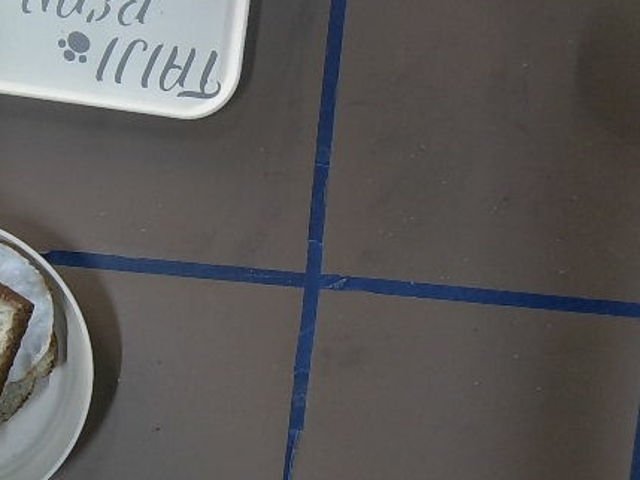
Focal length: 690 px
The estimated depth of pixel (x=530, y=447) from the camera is 19.0 in.
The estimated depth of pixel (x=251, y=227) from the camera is 18.1 in.
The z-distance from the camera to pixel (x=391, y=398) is 18.5 in.
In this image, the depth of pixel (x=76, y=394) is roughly 17.0 in.
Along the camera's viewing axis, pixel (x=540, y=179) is 18.8 in out.
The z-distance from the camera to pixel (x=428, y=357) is 18.6 in.
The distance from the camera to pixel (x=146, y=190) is 17.8 in.
